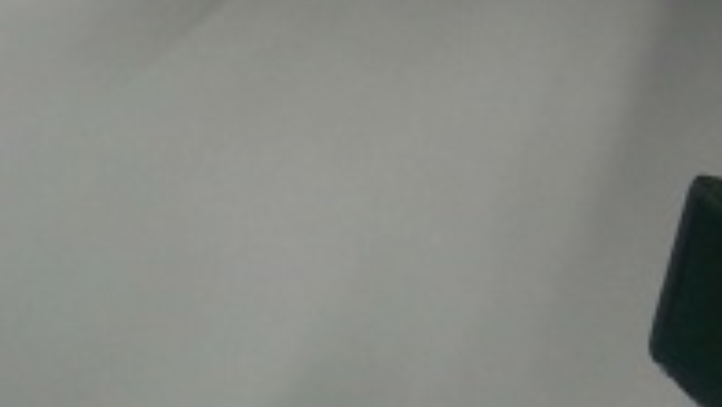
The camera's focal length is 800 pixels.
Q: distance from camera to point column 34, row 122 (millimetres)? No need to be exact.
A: 218
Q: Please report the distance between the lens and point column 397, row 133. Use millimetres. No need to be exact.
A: 260
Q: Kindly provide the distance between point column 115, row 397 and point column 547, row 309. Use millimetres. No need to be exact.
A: 120
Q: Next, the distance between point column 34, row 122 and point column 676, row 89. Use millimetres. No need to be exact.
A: 233
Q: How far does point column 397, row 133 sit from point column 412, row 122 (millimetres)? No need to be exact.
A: 8
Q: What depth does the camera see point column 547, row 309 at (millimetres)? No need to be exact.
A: 229
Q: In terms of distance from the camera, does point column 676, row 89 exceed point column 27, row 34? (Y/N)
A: Y.
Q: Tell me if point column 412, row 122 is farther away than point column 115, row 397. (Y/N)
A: Y.
